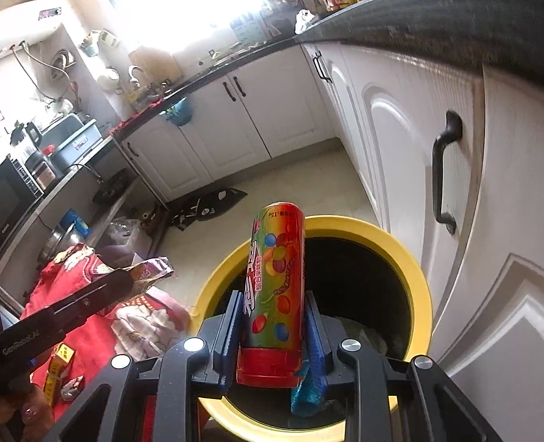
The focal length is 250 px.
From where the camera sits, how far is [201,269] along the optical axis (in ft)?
3.83

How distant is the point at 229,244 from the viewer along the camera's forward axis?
1.22 metres

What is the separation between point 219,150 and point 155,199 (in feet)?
2.02

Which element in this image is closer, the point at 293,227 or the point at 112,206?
the point at 293,227

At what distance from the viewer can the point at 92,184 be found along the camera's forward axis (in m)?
1.44

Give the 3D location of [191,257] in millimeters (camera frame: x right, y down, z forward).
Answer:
(-440, 193, 1274)

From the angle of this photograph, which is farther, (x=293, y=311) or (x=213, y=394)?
(x=293, y=311)

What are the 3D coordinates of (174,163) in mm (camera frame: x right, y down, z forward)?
(-638, -385, 1486)

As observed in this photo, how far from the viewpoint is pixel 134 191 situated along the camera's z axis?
1.55 metres

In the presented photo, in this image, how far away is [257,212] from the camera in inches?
51.75

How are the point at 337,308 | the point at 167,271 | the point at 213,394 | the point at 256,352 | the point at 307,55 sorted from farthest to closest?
the point at 307,55, the point at 337,308, the point at 167,271, the point at 256,352, the point at 213,394

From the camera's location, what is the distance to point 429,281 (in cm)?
31.1

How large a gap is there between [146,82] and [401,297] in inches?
76.62

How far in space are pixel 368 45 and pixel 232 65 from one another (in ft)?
3.56

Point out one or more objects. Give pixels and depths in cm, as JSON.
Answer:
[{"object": "red candy tube", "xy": [274, 291], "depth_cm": 10.1}, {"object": "yellow-rimmed trash bin", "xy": [421, 291], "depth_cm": 18.7}]

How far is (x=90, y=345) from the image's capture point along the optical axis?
0.23 m

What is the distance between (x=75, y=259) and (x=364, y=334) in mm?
712

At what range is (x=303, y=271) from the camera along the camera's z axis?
0.11 meters
